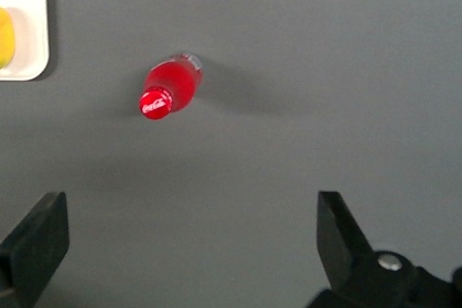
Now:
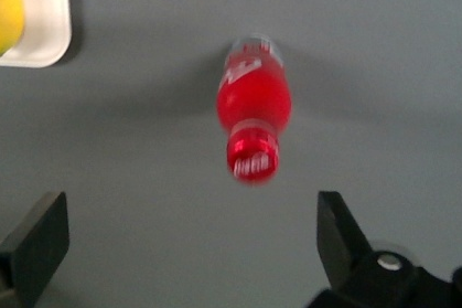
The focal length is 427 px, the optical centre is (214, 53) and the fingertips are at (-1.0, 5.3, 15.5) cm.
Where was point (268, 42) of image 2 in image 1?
[190, 54]
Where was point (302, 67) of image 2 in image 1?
[218, 75]
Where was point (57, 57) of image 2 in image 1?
[38, 73]
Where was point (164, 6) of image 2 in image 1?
[117, 33]
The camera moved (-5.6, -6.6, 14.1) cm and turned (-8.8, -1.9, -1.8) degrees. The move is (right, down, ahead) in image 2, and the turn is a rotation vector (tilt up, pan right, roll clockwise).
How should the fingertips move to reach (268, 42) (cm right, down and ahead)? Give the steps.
Match in image 1: (190, 54)
Lens distortion: small
With the camera's turn undone = (190, 54) rotated by (8.8, 1.9, 1.8) degrees = (205, -13)
Disparity in x = 205 − 268 = -63 px
Pixels from centre = 205 − 214 = -9 px
Depth = (focal length × move right − pixels from centre × move ahead) ÷ disparity = (427 × (-5.6) − (-9) × 14.1) ÷ (-63) = (-2391.2 − (-126.9)) ÷ (-63) = -2264.3 ÷ (-63) = 35.9 cm
Right of the camera = (x − centre x) × depth ÷ focal length = (268 − 214) × 35.9 ÷ 427 = 4.5 cm
Down from the camera = (y − centre y) × depth ÷ focal length = (42 − 53) × 35.9 ÷ 427 = -0.9 cm
Offset = (right, down, depth) − fingertips = (4.5, -0.9, 35.9) − (-1.0, 5.3, 15.5) = (5.5, -6.2, 20.4) cm
Between the fingers? no
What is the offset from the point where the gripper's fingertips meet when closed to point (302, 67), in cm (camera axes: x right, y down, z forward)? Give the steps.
Match in image 1: (218, 75)
Lens distortion: small
With the camera's turn undone = (218, 75) rotated by (8.8, 1.9, 1.8) degrees = (233, 10)
Disparity in x = 233 − 302 = -69 px
Pixels from centre = 233 − 214 = 19 px
Depth = (focal length × move right − pixels from centre × move ahead) ÷ disparity = (427 × (-5.6) − 19 × 14.1) ÷ (-69) = (-2391.2 − 267.9) ÷ (-69) = -2659.1 ÷ (-69) = 38.5 cm
Right of the camera = (x − centre x) × depth ÷ focal length = (302 − 214) × 38.5 ÷ 427 = 7.9 cm
Down from the camera = (y − centre y) × depth ÷ focal length = (67 − 53) × 38.5 ÷ 427 = 1.3 cm
Offset = (right, down, depth) − fingertips = (7.9, 1.3, 38.5) − (-1.0, 5.3, 15.5) = (8.9, -4.0, 23.0) cm
Between the fingers? no
